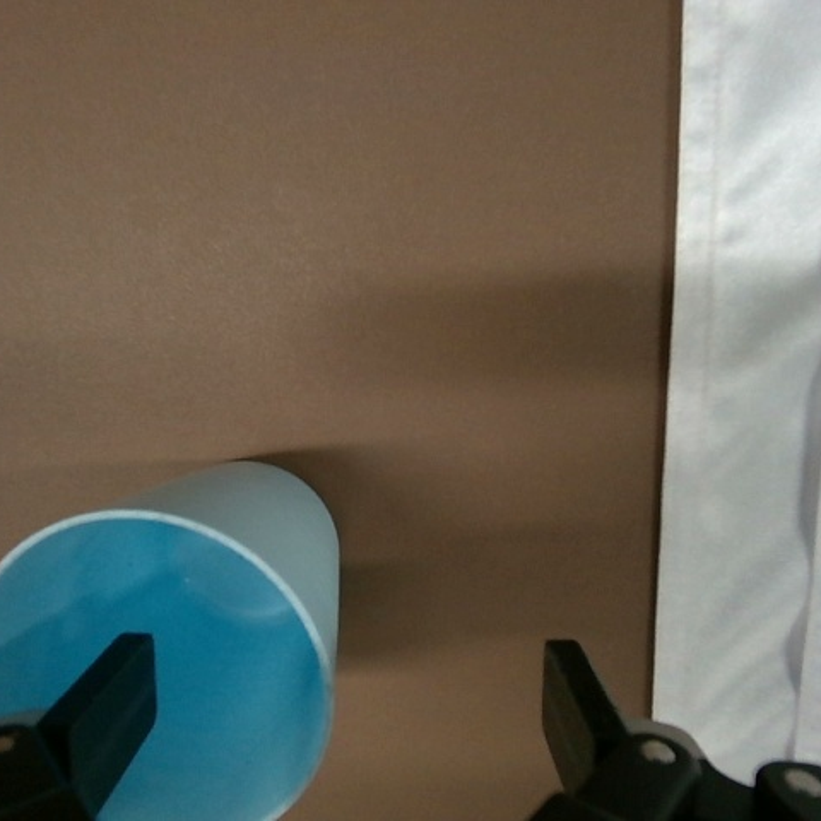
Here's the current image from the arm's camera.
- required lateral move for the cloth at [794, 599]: right
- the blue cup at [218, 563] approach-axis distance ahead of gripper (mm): 50
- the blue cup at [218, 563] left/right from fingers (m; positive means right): -0.046
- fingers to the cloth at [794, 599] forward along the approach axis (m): 0.039
